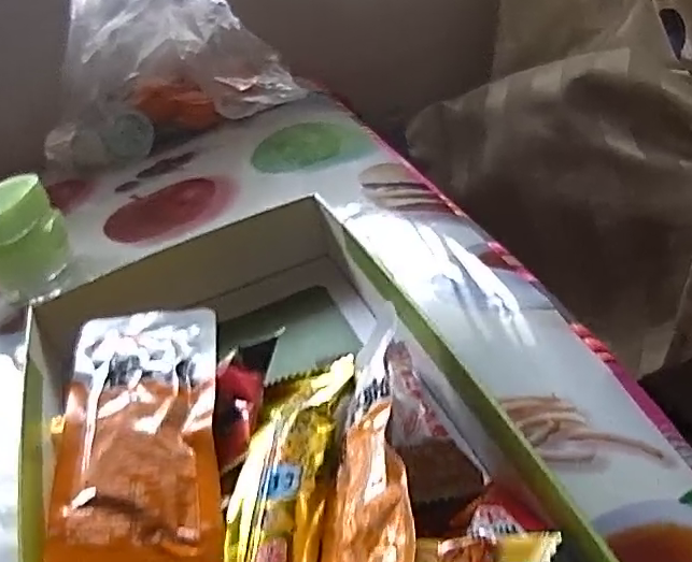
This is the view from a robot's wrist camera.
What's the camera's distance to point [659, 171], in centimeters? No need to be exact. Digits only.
53
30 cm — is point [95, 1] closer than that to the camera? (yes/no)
No.
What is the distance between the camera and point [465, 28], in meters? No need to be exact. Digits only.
0.70
